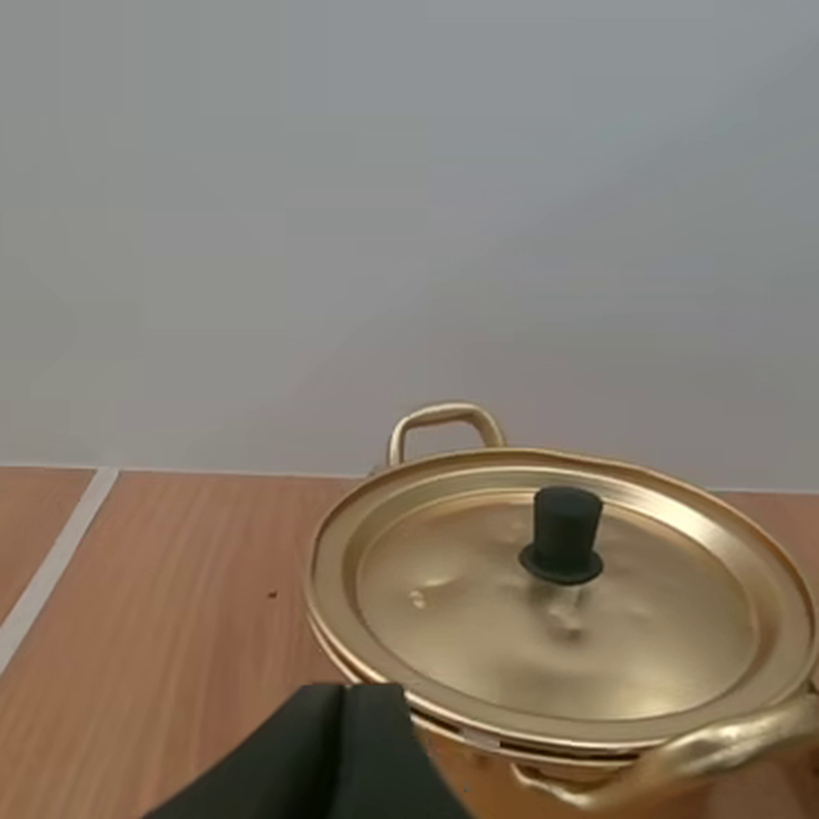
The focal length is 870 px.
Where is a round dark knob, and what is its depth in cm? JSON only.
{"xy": [559, 556], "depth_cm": 27.9}
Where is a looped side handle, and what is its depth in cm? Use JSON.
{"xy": [445, 411], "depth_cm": 36.5}
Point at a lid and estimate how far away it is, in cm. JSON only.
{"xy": [554, 601], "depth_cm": 27.1}
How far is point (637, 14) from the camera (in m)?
0.39
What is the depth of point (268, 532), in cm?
44.2
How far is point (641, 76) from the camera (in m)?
0.40
